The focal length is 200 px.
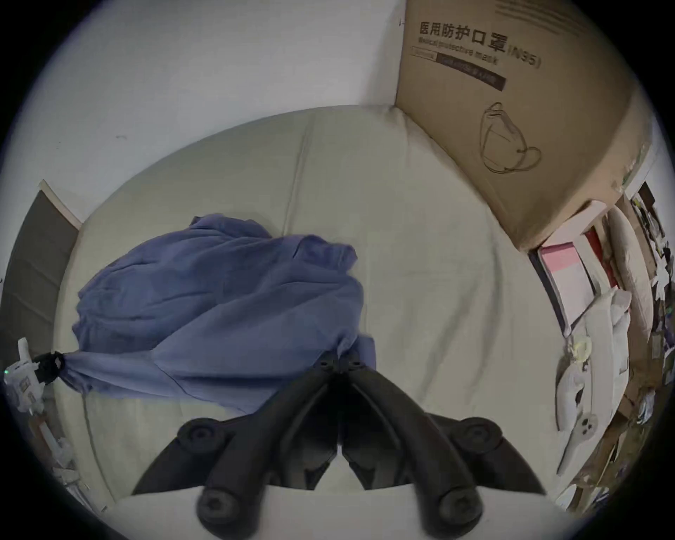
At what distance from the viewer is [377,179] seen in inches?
11.92

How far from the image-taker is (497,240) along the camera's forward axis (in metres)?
0.253

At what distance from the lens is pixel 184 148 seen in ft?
1.421

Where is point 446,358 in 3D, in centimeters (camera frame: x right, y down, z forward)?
(11.9, 9.6, 18.4)

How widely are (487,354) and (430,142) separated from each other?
0.451m

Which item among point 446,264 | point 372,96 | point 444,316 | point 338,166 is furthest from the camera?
point 372,96

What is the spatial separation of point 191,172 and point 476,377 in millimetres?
639

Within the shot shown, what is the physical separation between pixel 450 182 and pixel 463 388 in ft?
1.091

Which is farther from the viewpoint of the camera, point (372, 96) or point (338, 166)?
point (372, 96)

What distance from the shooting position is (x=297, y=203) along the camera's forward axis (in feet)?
0.917

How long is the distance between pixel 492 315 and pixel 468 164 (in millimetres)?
309

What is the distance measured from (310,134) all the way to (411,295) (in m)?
0.403

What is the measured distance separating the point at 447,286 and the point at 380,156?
27.0 cm

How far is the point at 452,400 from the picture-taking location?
0.532ft

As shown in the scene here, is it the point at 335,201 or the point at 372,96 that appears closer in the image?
the point at 335,201

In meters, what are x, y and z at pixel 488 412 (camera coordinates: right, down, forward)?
(0.177, 0.167, 0.149)

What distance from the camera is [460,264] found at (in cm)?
23.3

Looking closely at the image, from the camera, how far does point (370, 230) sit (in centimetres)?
25.6

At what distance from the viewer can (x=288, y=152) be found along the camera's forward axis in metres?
0.347

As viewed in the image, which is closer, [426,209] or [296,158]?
[426,209]

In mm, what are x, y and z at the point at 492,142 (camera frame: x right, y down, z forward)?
(278, -229, 237)

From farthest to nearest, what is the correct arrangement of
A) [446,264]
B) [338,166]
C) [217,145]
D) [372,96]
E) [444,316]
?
[372,96], [217,145], [338,166], [446,264], [444,316]

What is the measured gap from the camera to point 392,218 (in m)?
0.265
